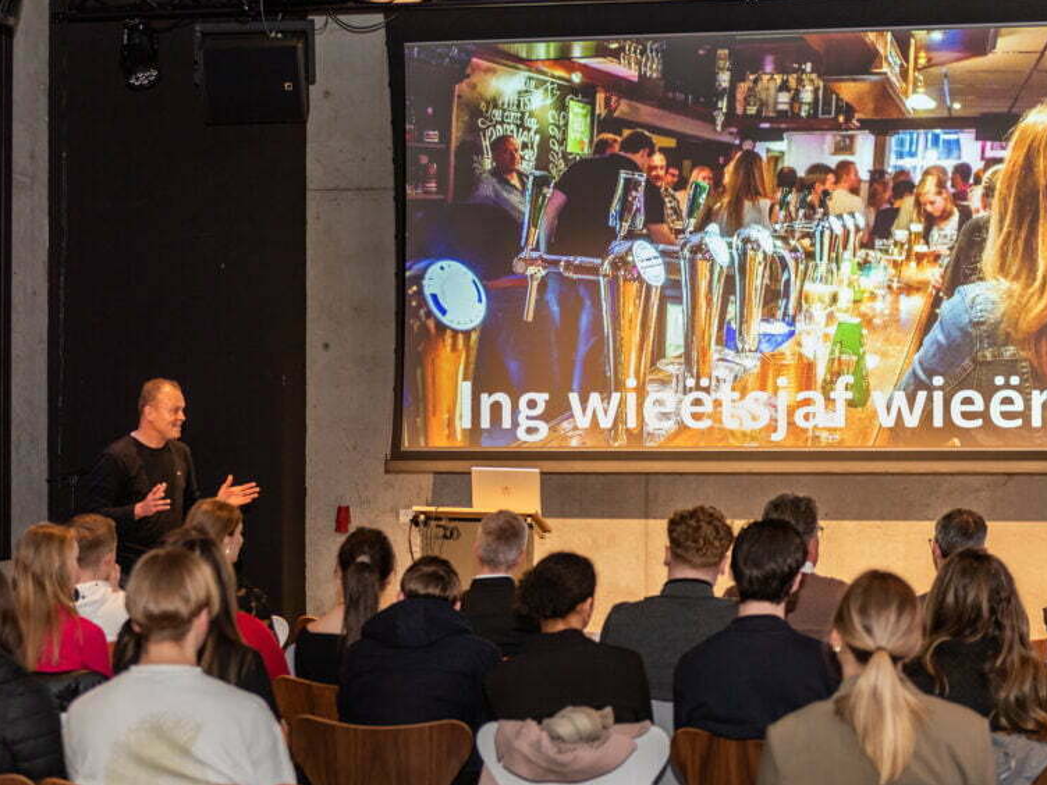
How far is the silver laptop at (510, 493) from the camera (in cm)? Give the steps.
Opposite edges: (470, 490), (541, 490)
True size ≈ 35.4 cm
Size in the image = 541 - 470 = 71 px
Focal length ≈ 1580 px
Distance = focal length * true size / size in the image = 1580 * 35.4 / 71 = 787.8 cm
